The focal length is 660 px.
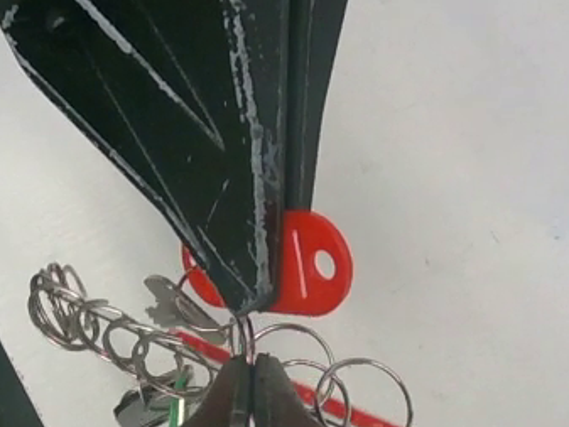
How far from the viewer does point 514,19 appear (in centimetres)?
44.6

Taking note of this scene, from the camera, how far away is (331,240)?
13.4 centimetres

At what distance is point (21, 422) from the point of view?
32.4 cm

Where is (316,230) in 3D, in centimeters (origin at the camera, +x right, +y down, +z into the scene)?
(0.6, 0.4, 13.5)

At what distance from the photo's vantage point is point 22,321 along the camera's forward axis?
0.34 metres

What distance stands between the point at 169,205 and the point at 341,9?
0.05 m

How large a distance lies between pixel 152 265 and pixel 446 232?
0.17m

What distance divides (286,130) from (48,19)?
56mm

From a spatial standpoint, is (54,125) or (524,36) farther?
(524,36)

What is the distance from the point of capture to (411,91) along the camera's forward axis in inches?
16.47

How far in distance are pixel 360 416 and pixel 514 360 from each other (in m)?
0.09

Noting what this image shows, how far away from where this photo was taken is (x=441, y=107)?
0.42 metres

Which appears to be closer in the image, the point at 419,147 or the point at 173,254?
the point at 173,254

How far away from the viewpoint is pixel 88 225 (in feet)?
1.21

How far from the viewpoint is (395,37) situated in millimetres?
434

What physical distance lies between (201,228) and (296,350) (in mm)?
221

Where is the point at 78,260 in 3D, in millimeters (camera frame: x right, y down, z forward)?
(-114, 26, 361)

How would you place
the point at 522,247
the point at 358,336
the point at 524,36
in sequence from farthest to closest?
1. the point at 524,36
2. the point at 522,247
3. the point at 358,336

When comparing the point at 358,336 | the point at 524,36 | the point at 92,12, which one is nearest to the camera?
the point at 92,12

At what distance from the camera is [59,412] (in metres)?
0.33

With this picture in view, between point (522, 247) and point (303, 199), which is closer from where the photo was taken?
point (303, 199)

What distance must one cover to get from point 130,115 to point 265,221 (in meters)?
0.04

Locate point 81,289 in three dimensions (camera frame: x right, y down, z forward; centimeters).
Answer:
(-11.0, 4.1, 35.3)
